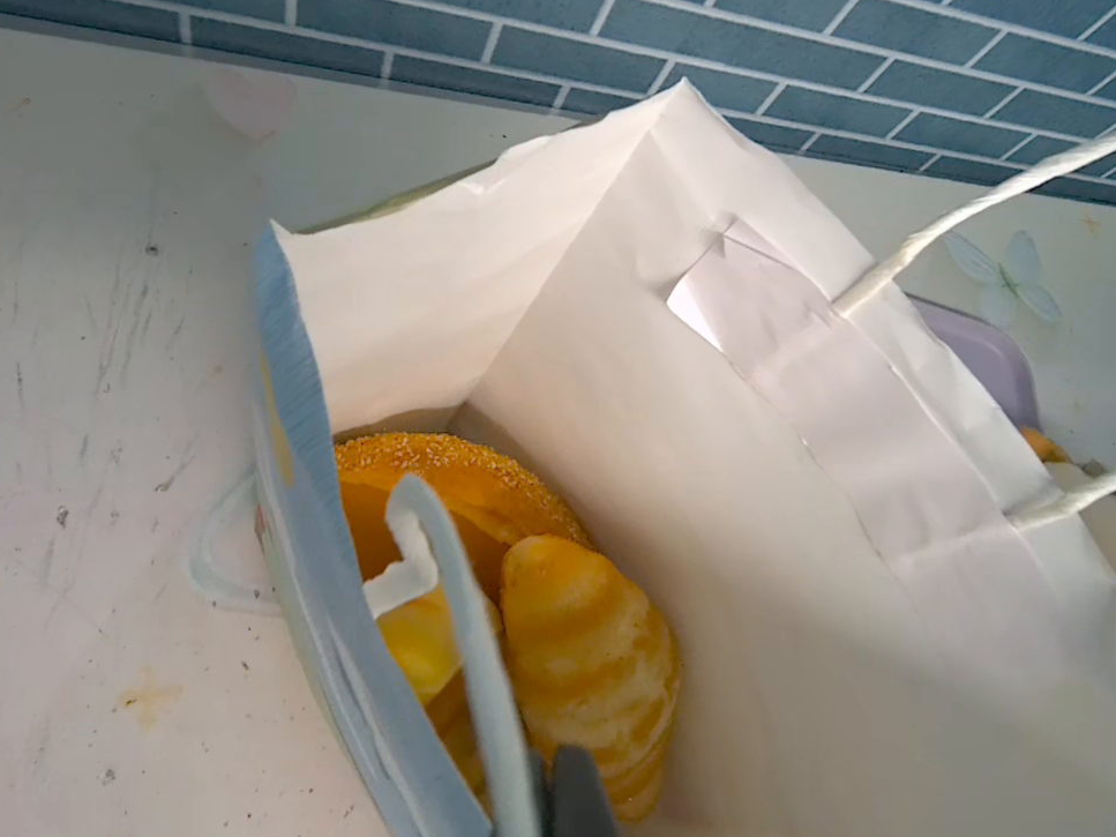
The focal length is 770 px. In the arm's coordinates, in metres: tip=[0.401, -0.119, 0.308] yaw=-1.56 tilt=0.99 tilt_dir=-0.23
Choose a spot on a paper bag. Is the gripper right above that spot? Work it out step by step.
Paper bag: at (787, 406)
Going straight down, the gripper lands at: (303, 778)
Gap right in the image ~ 0.092 m
Gap up in the image ~ 0.081 m
Image right, in the arm's axes = (cos(yaw), sin(yaw)) = (cos(-1.56), sin(-1.56)) = (0.011, -1.000)
Image up, in the arm's axes = (-sin(yaw), cos(yaw)) = (1.000, 0.011)
Move = gap right * image right + gap up * image up = 0.092 * (0.011, -1.000) + 0.081 * (1.000, 0.011) = (0.082, -0.091) m
Goal = tip + move = (0.401, -0.119) + (0.082, -0.091) = (0.483, -0.210) m
Distance to move = sqrt(0.082**2 + (-0.091)**2) = 0.122 m
Lined up (within 0.02 m)? 0.122 >= 0.02, so no
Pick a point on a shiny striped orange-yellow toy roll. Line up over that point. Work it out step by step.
Shiny striped orange-yellow toy roll: at (594, 666)
Going straight down, the gripper lands at: (303, 778)
Gap right in the image ~ 0.080 m
Gap up in the image ~ 0.031 m
Image right, in the arm's axes = (cos(yaw), sin(yaw)) = (cos(-1.56), sin(-1.56)) = (0.011, -1.000)
Image up, in the arm's axes = (-sin(yaw), cos(yaw)) = (1.000, 0.011)
Move = gap right * image right + gap up * image up = 0.080 * (0.011, -1.000) + 0.031 * (1.000, 0.011) = (0.032, -0.080) m
Goal = tip + move = (0.401, -0.119) + (0.032, -0.080) = (0.433, -0.199) m
Distance to move = sqrt(0.032**2 + (-0.080)**2) = 0.086 m
Lined up to begin with (within 0.02 m)? 0.086 >= 0.02, so no
